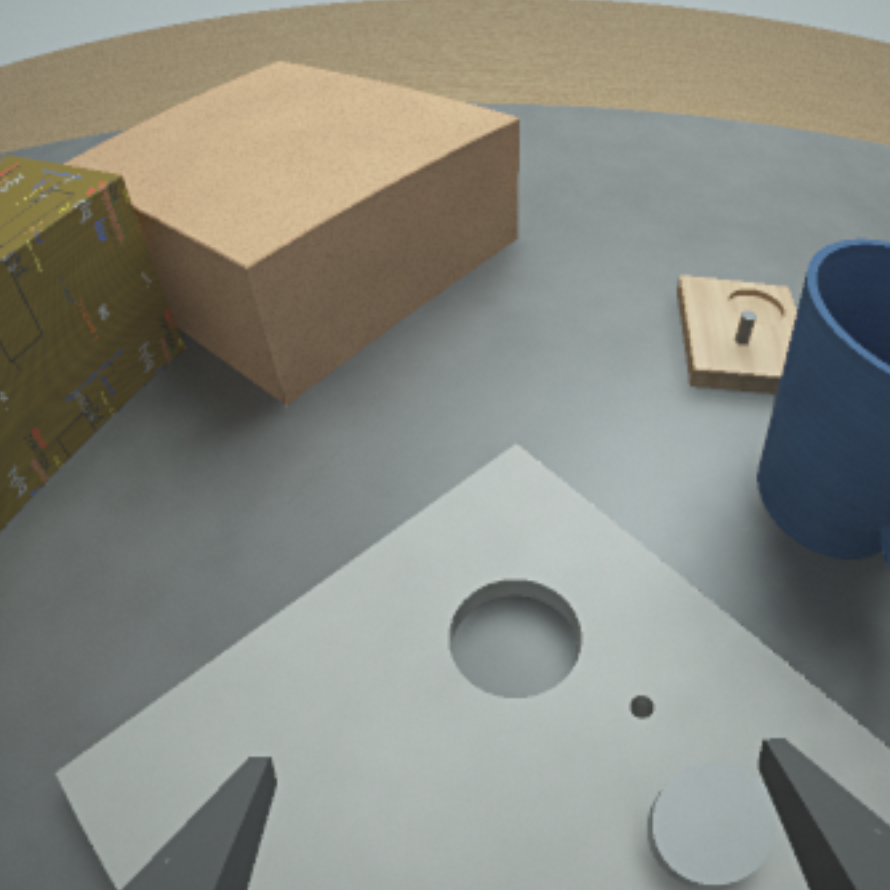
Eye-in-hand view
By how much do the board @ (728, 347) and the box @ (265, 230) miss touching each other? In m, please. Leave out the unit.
0.097
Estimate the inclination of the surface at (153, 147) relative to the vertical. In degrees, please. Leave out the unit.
90
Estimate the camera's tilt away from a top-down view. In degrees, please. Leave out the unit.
41
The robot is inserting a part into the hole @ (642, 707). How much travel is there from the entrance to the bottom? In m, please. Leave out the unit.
0.008
